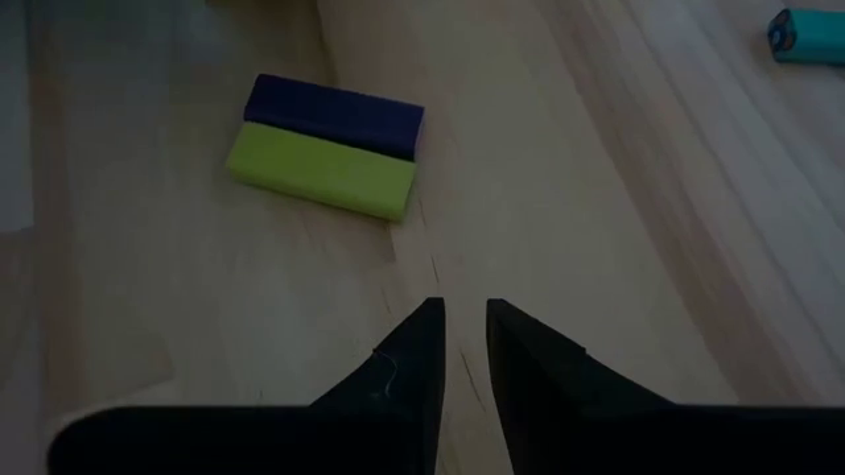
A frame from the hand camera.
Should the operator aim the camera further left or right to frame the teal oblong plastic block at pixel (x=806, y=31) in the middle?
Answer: Right
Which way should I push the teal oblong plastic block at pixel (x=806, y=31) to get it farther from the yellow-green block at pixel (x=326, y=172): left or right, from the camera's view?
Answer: Right
